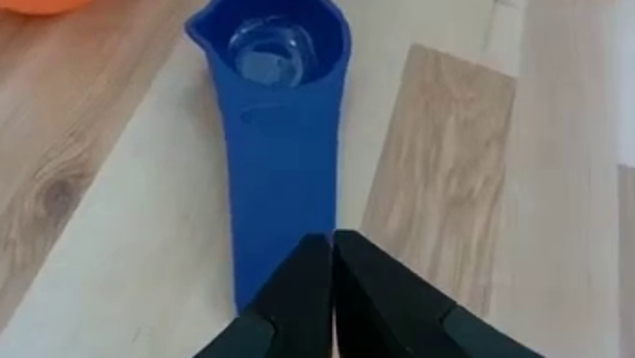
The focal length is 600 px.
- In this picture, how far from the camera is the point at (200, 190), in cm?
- Estimated at 19.7 centimeters.
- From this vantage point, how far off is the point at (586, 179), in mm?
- Roughly 233 millimeters.
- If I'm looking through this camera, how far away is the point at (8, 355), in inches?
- It's about 6.3 inches away.
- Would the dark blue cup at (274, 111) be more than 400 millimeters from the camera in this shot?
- No
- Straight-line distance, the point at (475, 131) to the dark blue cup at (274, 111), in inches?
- 3.3 inches or so.
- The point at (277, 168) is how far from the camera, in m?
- Maybe 0.186 meters.
